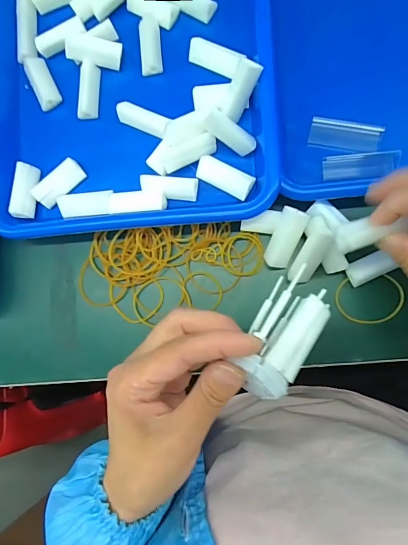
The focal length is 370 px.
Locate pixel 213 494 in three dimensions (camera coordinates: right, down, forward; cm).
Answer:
(0.6, 14.6, 24.5)

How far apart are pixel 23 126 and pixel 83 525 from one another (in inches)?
12.64

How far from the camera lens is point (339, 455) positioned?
0.890 feet

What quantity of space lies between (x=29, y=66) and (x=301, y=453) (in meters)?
0.399

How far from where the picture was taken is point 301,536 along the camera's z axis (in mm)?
202

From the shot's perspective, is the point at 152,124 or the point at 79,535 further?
the point at 152,124

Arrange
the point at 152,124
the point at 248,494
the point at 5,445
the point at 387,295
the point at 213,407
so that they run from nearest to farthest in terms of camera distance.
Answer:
1. the point at 213,407
2. the point at 248,494
3. the point at 387,295
4. the point at 152,124
5. the point at 5,445

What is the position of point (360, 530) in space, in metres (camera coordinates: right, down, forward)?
(0.084, 0.138, 0.200)

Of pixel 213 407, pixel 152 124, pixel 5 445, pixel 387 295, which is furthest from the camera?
pixel 5 445

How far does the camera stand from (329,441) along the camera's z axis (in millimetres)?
292

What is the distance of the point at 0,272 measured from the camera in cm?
33.8

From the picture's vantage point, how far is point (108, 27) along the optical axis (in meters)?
0.331

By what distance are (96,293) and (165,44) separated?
22.6 centimetres

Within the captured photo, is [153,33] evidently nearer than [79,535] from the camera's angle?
No

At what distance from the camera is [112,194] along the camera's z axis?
0.314 m

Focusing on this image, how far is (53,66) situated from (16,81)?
0.120 feet

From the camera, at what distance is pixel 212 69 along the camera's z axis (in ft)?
1.041

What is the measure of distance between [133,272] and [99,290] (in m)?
0.041

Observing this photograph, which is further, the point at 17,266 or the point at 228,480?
the point at 17,266

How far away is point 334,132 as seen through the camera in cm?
30.1

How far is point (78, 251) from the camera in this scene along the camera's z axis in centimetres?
32.5

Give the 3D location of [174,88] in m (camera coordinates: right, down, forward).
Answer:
(-0.025, -0.158, 0.323)

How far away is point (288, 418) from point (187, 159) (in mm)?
243
